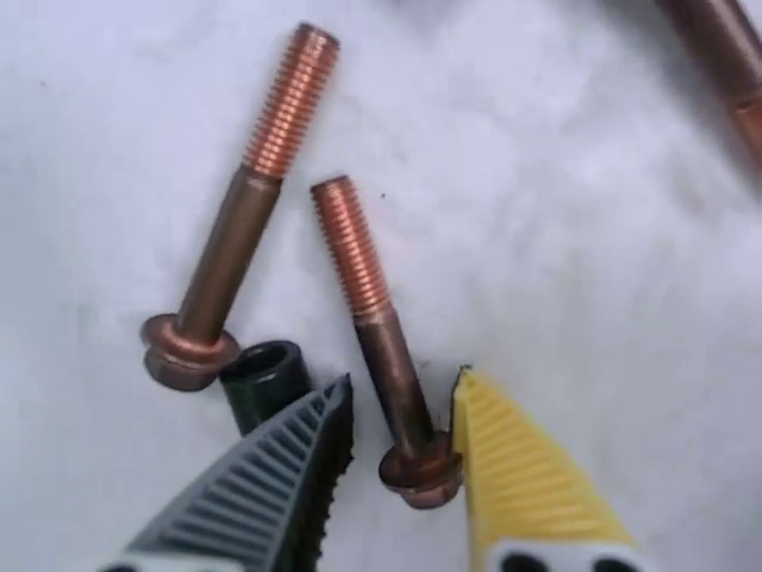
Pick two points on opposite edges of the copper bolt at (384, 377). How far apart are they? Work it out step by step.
Physical size ≈ 7.8 cm
Edge pixels: (310, 189), (435, 505)
Apparent size = sqrt((435 - 310)^2 + (505 - 189)^2) = 340 px
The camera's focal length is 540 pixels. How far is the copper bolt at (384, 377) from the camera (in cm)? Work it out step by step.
Distance = focal length * physical size / apparent size = 540 * 7.8 / 340 = 12.4 cm
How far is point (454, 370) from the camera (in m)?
0.136
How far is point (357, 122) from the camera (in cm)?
11.4
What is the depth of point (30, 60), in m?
0.111
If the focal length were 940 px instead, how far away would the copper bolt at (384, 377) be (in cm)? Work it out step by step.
Distance = focal length * physical size / apparent size = 940 * 7.8 / 340 = 21.6 cm
